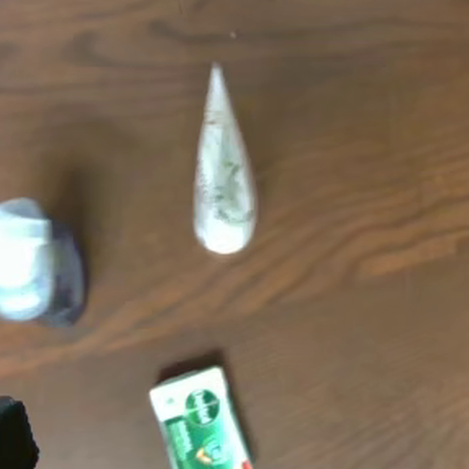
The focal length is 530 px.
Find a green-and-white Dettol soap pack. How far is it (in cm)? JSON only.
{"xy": [210, 464], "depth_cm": 39.4}
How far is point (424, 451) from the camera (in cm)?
44.3
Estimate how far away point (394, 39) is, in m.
0.52
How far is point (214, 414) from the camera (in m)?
0.40
